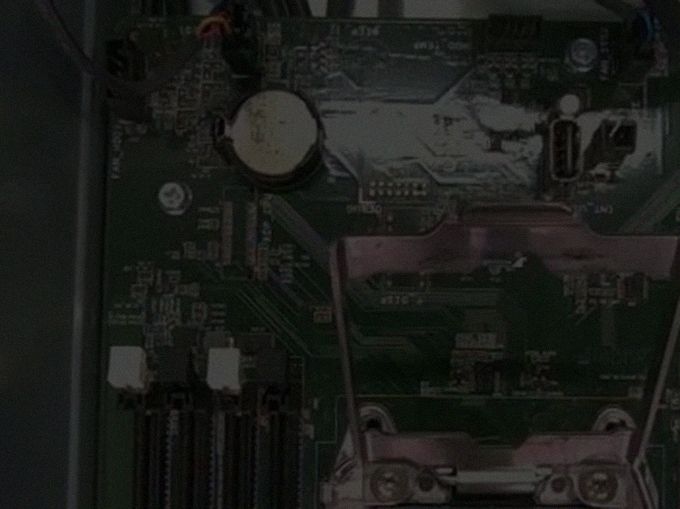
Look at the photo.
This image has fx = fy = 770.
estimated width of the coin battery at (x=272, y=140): 23 millimetres
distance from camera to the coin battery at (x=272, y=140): 174 millimetres
